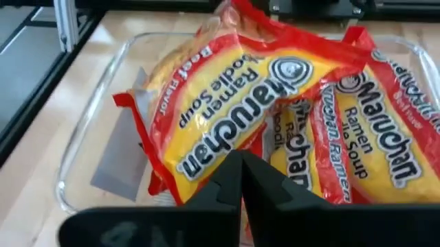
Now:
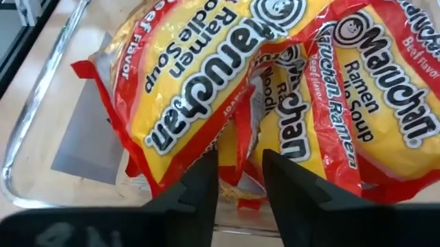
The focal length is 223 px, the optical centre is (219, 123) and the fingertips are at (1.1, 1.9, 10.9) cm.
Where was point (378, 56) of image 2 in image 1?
[373, 105]
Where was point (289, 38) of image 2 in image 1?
[298, 95]
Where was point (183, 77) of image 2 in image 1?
[213, 119]
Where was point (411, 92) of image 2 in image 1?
[399, 139]
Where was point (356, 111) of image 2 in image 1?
[353, 151]
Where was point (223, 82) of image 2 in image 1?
[244, 126]
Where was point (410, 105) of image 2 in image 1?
[398, 150]
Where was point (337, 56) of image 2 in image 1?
[338, 102]
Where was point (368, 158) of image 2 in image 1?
[362, 193]
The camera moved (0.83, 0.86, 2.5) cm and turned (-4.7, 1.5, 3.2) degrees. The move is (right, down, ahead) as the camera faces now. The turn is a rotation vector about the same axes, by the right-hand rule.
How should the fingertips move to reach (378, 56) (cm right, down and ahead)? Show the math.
Same point in image 1: (373, 105)
Lens distortion: small
Corrected for the turn = (373, 105) rotated by (4.7, -1.5, -3.2) degrees = (364, 79)
Shift in y = 79 - 56 = 23 px
Pixels from centre = 79 - 123 = -44 px
Depth = (focal length * move down - pixels from centre * move ahead) / shift = (223 * 0.86 - (-44) * 2.5) / 23 = (191.78 - (-110)) / 23 = 301.78 / 23 = 13.1 cm
Right of the camera ~ 9.5 cm
Down from the camera ~ -4.0 cm
From the fingertips = (right, down, depth) - fingertips = (9.5, -4.0, 13.1) - (1.1, 1.9, 10.9) = (8.4, -5.9, 2.2) cm
Is that point where the fingertips would close? no
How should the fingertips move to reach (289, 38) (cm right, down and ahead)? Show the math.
Same point in image 1: (298, 95)
Lens distortion: small
Corrected for the turn = (298, 95) rotated by (4.7, -1.5, -3.2) degrees = (290, 72)
Shift in y = 72 - 38 = 34 px
Pixels from centre = 72 - 123 = -51 px
Depth = (focal length * move down - pixels from centre * move ahead) / shift = (223 * 0.86 - (-51) * 2.5) / 34 = (191.78 - (-127.5)) / 34 = 319.28 / 34 = 9.4 cm
Right of the camera = (x - centre x) * depth / focal length = (289 - 219) * 9.4 / 223 = 3.0 cm
Down from the camera = (y - centre y) * depth / focal length = (38 - 123) * 9.4 / 223 = -3.6 cm
From the fingertips = (right, down, depth) - fingertips = (3.0, -3.6, 9.4) - (1.1, 1.9, 10.9) = (1.9, -5.5, -1.5) cm
Is that point where the fingertips would close? no
